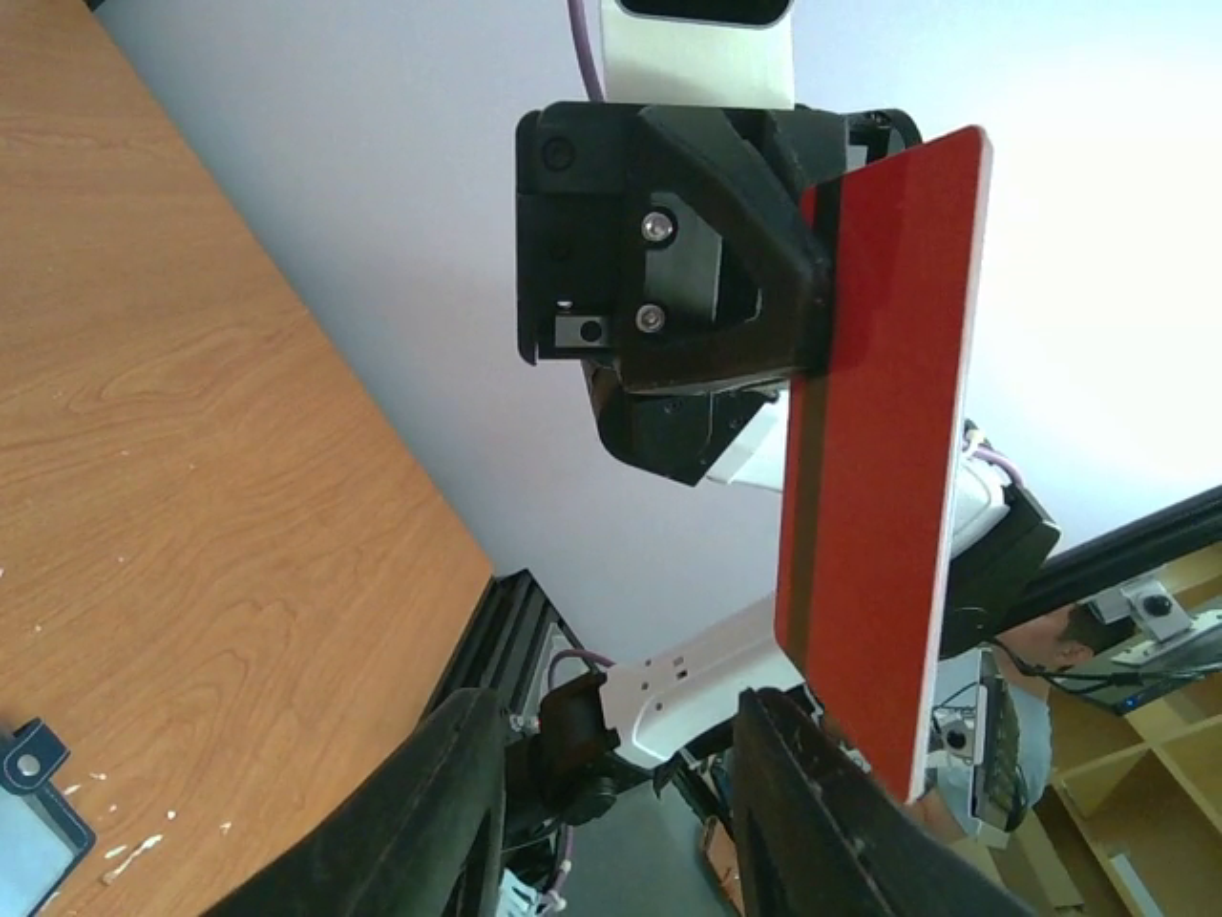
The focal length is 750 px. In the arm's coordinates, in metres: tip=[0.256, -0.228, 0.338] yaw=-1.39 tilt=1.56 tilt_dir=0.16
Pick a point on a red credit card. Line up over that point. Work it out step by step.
Red credit card: pixel (875, 421)
Spot straight below the gripper: left of the image
Offset right in the image ≈ -0.005 m (as if seen from straight overhead; perspective puts the point's pixel right of the landing spot)
Offset up in the image ≈ 0.028 m
Image right, in the arm's axes = (cos(yaw), sin(yaw)) = (cos(-1.39), sin(-1.39)) = (0.180, -0.984)
Image up, in the arm's axes = (-sin(yaw), cos(yaw)) = (0.984, 0.180)
Move = offset right × image right + offset up × image up = -0.005 × (0.180, -0.984) + 0.028 × (0.984, 0.180) = (0.027, 0.010) m
Target = tip + move = (0.256, -0.228) + (0.027, 0.010) = (0.283, -0.218) m
Distance to move = √(0.027² + 0.010²) = 0.029 m
Already lined up (within 0.02 m)? 0.029 ≥ 0.02, so no
